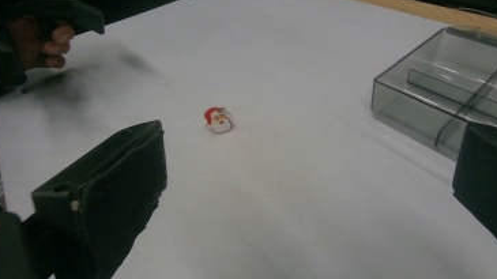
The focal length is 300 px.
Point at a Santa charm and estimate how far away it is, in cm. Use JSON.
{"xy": [218, 125], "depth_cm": 27.5}
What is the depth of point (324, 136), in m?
0.27
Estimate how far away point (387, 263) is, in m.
0.18
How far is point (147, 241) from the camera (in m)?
0.21
